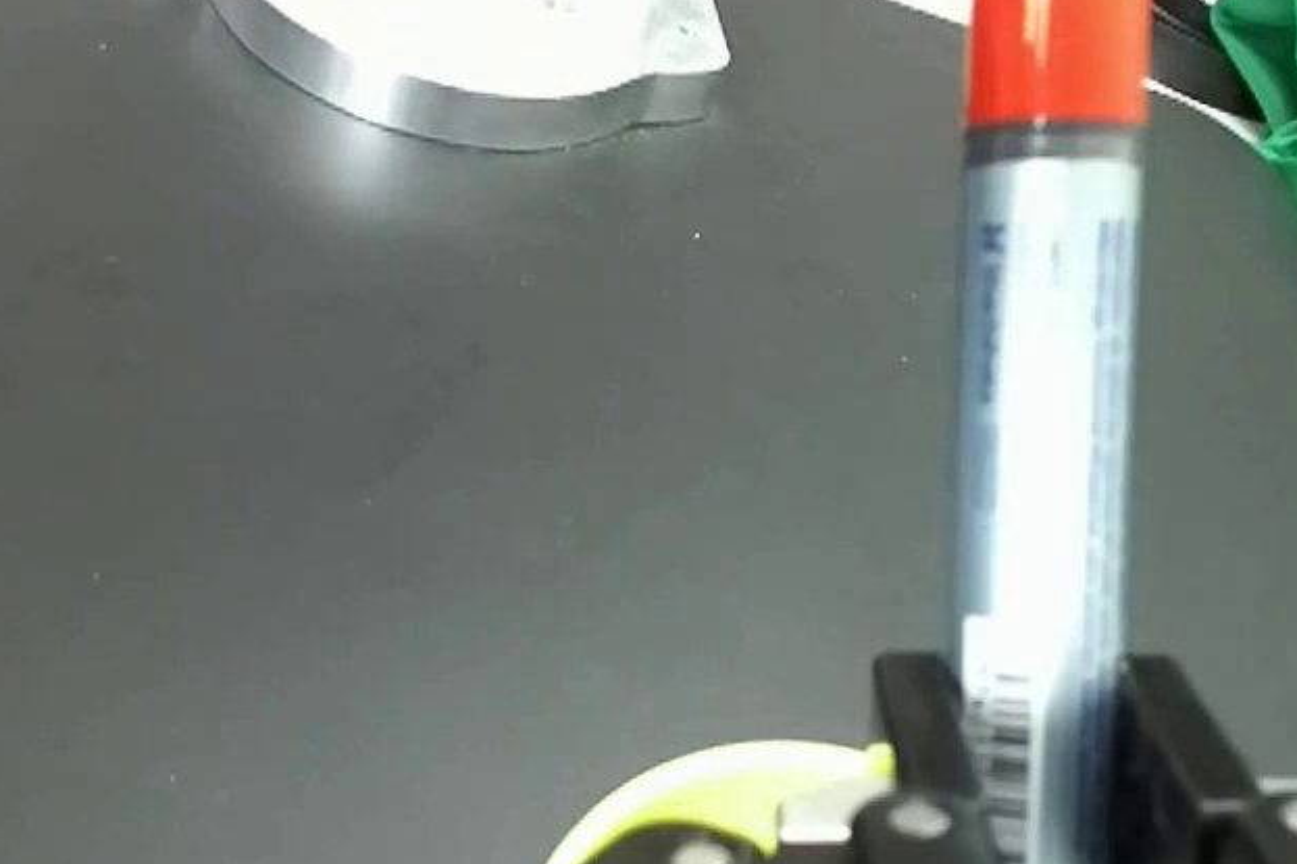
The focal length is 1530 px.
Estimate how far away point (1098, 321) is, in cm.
15.3
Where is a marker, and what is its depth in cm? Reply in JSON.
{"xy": [1054, 700], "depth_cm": 15.9}
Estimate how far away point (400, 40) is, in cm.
45.6
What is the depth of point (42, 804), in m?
0.27
